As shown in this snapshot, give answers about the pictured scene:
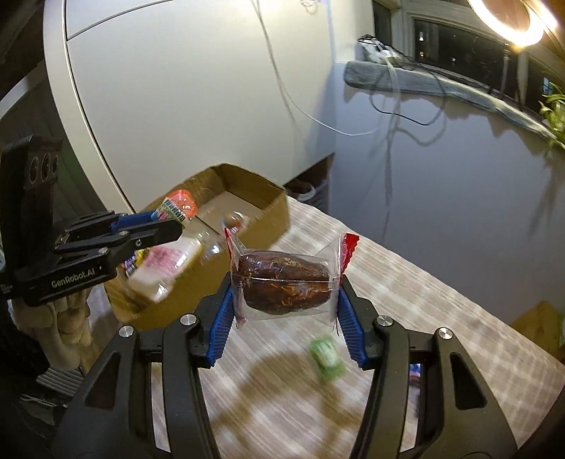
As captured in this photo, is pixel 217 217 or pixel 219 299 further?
pixel 217 217

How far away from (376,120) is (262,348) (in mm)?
617

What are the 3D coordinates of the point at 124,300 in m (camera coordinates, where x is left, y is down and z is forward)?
(0.206, 0.099, 0.213)

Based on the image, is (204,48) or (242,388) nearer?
(242,388)

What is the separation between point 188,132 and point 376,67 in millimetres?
490

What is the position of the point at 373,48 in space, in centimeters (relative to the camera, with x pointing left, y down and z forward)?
(-28.9, -56.1, 48.3)

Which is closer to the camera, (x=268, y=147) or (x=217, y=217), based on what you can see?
(x=217, y=217)

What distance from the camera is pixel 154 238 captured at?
14.2 centimetres

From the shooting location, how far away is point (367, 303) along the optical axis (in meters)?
0.089

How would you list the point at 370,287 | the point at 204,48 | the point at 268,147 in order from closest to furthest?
the point at 370,287, the point at 204,48, the point at 268,147

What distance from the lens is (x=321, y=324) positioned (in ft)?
0.694

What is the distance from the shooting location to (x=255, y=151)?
0.493 m

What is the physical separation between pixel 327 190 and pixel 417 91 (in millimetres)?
523

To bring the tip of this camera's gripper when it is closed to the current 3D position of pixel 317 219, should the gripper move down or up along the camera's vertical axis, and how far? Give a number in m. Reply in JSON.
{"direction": "up", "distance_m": 0.043}

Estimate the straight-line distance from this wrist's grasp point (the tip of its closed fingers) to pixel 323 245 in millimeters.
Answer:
162

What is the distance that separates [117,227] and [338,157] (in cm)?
71.3

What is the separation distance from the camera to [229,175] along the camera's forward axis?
36.9 cm

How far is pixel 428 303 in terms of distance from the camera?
20.2 centimetres

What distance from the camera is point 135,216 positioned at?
16.1cm

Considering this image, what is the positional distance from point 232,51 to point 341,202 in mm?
676

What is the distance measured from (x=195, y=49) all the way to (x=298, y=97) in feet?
0.977

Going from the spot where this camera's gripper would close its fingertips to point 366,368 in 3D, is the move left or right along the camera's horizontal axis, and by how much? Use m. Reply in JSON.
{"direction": "right", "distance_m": 0.029}

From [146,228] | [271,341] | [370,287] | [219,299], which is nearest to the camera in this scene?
[219,299]

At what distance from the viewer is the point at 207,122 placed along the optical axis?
371 mm

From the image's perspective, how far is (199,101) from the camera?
0.335 m

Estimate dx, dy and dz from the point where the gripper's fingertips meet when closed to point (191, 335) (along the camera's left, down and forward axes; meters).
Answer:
(0.036, 0.006, -0.061)

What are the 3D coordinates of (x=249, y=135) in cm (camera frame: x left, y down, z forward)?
(7.6, -19.6, 45.8)
